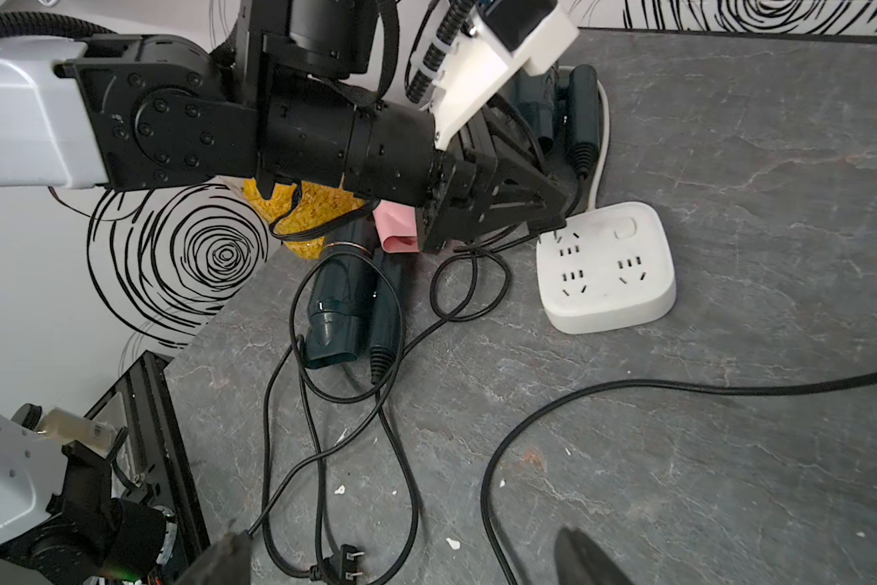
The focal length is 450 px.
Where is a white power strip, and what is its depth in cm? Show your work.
Pixel: (605, 263)
Opposite edges: (591, 210), (617, 327)
Apparent size = sqrt((617 - 591)^2 + (327 - 210)^2) = 120 px
True size ≈ 10.0 cm
Distance from the camera = focal length * true size / apparent size = 450 * 10.0 / 120 = 37.5 cm
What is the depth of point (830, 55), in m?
0.39
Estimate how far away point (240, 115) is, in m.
0.22
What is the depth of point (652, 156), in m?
0.42
